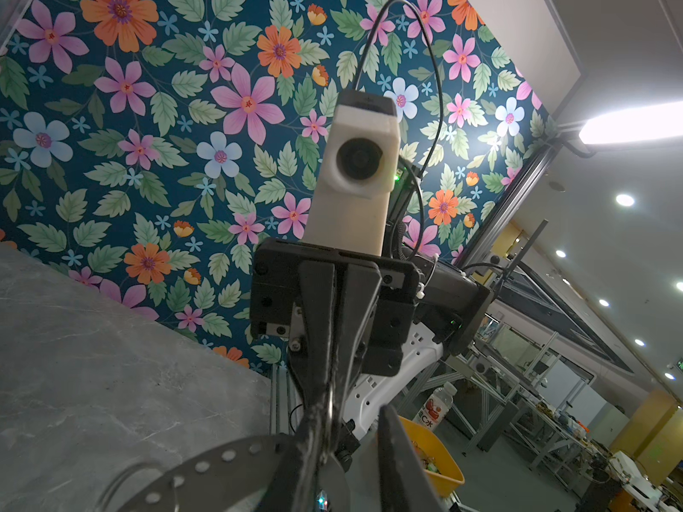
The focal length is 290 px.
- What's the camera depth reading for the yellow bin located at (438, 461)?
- Roughly 78.5 cm
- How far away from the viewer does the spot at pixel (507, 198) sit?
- Roughly 76.9 cm
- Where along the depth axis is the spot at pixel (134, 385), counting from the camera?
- Roughly 45.1 cm
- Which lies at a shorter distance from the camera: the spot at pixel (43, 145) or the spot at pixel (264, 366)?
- The spot at pixel (43, 145)
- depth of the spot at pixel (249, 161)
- Roughly 63.6 cm
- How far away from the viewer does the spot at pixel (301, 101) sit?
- Roughly 62.9 cm
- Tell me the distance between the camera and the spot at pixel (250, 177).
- Roughly 64.4 cm
